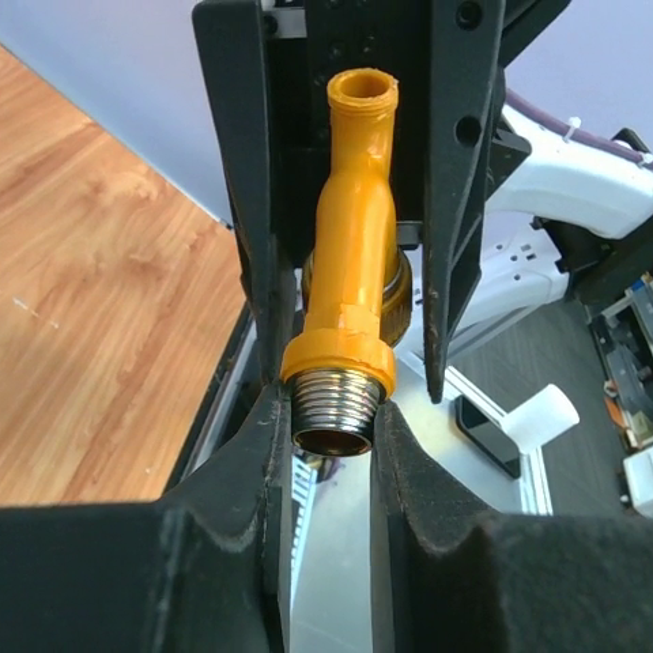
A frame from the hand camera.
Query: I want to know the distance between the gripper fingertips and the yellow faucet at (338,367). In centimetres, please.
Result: 2.1 cm
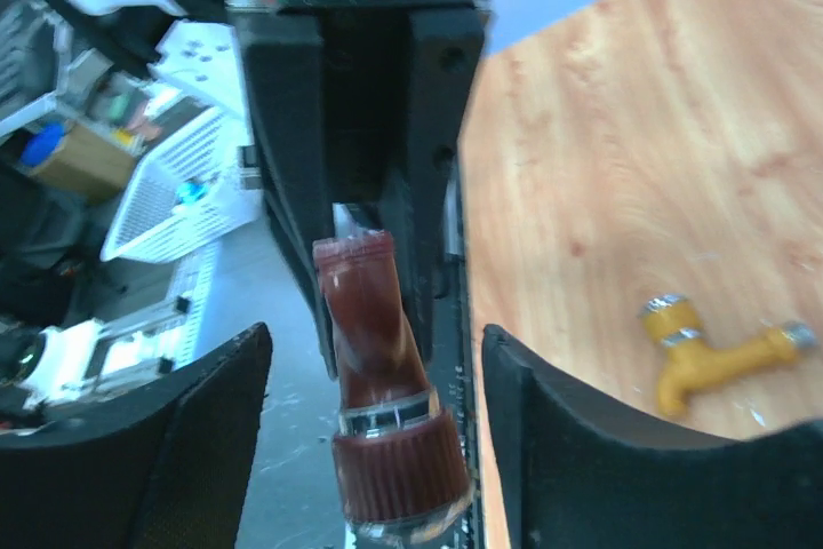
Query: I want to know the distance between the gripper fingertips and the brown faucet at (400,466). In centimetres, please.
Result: 4.0 cm
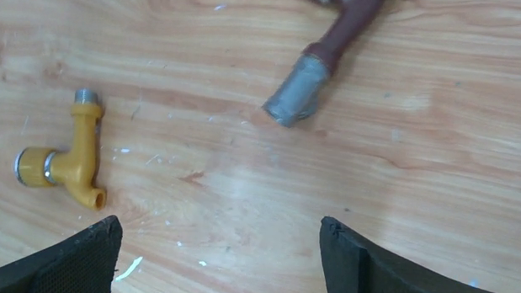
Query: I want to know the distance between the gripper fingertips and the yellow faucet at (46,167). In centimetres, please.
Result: 24.1 cm
